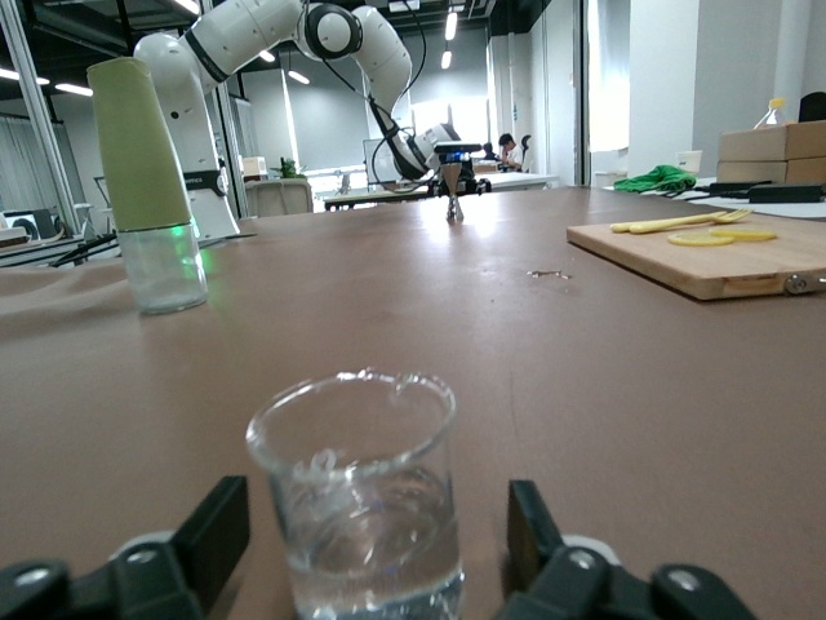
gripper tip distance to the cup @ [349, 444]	4.8 centimeters
